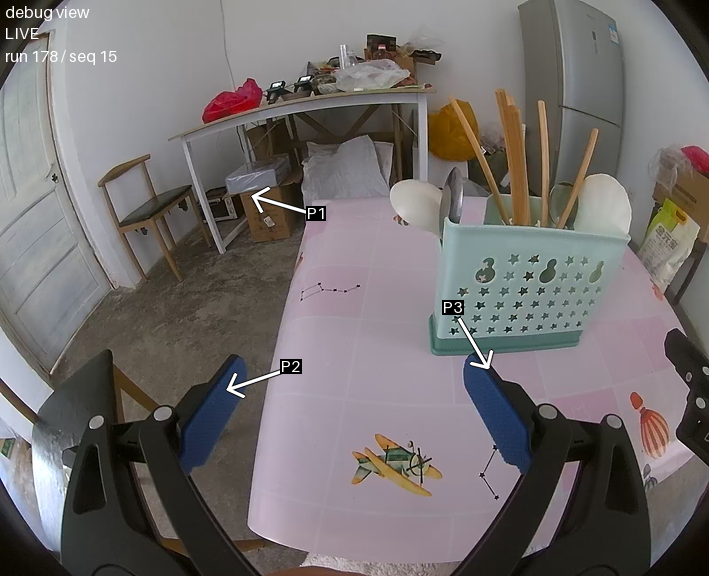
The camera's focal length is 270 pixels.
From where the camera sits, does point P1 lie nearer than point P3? no
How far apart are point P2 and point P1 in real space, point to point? approximately 1.379 m
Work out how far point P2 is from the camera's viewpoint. approximately 0.087 m
